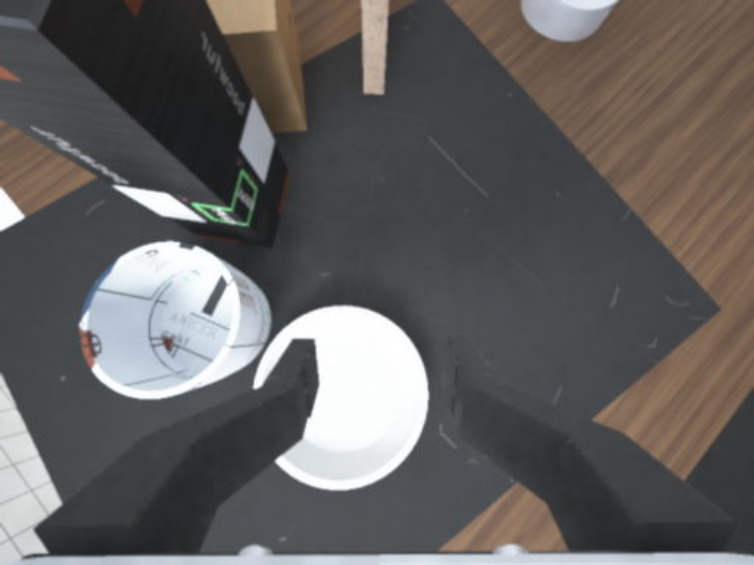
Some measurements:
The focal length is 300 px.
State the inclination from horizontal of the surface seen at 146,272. approximately 88°
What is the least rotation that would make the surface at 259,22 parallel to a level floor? approximately 0°
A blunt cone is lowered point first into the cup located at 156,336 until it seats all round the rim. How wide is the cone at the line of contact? approximately 5.3cm
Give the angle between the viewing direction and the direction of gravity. approximately 11°
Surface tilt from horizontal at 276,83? approximately 90°
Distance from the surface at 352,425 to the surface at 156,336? approximately 10.3cm
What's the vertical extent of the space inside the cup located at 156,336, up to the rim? approximately 3.7cm
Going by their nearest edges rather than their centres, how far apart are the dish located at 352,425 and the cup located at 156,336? approximately 0.5cm
